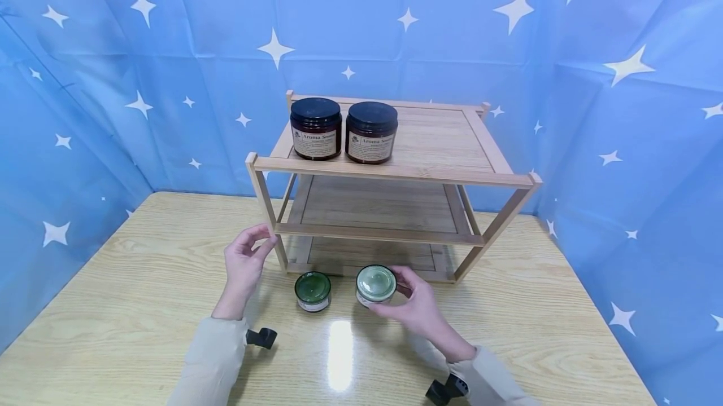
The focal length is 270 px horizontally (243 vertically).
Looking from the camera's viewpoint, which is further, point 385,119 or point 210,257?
point 210,257

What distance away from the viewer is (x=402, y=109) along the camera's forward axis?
17.18 inches

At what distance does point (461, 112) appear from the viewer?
44.5cm

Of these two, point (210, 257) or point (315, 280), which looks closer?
point (315, 280)

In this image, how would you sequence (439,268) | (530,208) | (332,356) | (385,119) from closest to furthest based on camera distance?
(385,119), (332,356), (439,268), (530,208)

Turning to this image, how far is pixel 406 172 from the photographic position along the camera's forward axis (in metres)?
0.317

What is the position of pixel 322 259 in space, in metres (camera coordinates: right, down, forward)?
(-0.063, 0.128, 0.538)

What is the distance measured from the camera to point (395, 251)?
57.6 cm

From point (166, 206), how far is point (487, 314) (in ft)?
2.436

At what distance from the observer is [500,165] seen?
1.111 ft

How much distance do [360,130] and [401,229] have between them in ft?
0.669

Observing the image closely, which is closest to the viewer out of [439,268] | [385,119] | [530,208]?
[385,119]

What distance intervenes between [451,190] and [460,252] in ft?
0.568

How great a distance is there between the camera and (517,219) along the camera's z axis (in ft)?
2.185

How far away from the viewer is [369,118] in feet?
0.972

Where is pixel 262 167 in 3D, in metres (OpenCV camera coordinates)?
(-0.107, -0.046, 0.312)

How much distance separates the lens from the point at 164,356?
0.411m

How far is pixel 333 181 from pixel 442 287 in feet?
1.014

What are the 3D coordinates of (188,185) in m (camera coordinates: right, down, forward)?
(-0.418, -0.048, 0.675)

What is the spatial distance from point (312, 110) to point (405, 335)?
41.2cm

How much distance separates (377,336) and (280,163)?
0.350 metres

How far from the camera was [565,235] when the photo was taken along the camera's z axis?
579 mm
